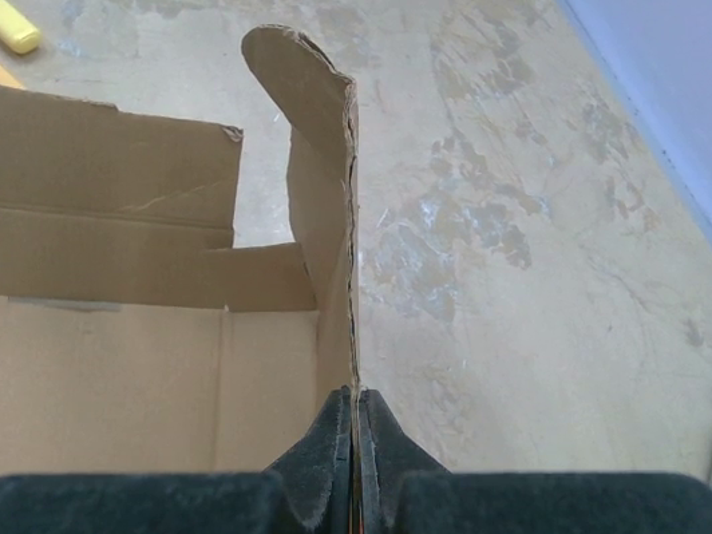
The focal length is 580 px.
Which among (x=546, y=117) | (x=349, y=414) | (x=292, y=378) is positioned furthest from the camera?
(x=546, y=117)

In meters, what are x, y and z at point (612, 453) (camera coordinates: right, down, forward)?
(0.183, 0.133, 0.408)

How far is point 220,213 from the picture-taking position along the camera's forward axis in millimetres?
307

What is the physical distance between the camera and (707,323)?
0.472m

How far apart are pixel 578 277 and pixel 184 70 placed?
1.150ft

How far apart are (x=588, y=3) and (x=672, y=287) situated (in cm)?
30.9

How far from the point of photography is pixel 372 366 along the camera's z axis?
394 mm

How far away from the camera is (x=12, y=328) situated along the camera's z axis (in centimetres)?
32.8

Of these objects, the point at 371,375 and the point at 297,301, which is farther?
the point at 371,375

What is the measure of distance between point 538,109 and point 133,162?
14.74 inches

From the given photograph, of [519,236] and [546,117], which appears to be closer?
[519,236]

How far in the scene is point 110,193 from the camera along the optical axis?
292 millimetres

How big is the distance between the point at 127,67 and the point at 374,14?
0.717 ft

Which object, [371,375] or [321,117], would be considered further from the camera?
[371,375]

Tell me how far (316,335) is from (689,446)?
0.297 meters

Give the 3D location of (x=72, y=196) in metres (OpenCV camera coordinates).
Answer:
(-0.141, -0.035, 0.291)

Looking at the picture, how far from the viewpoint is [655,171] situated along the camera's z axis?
527 millimetres

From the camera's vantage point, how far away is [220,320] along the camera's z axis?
0.351 m

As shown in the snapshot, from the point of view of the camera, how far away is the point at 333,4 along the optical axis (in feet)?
1.696

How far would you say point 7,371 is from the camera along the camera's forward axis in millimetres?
320

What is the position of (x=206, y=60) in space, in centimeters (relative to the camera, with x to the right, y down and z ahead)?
(-11.8, -16.2, 46.3)

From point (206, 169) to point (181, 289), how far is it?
84mm

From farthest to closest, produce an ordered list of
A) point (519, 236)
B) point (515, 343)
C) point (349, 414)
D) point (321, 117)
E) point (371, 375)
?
point (519, 236), point (515, 343), point (371, 375), point (321, 117), point (349, 414)
